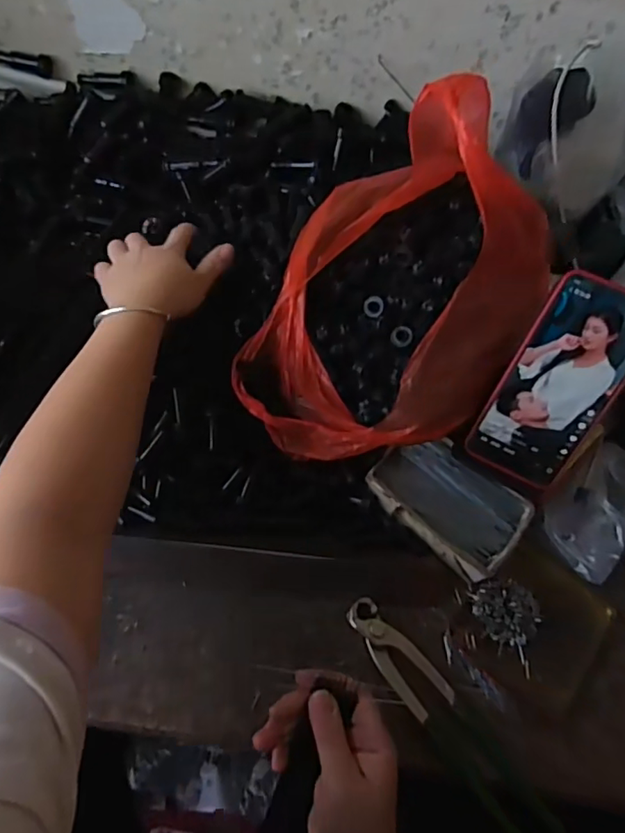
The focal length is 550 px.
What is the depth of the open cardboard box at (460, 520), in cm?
48.0
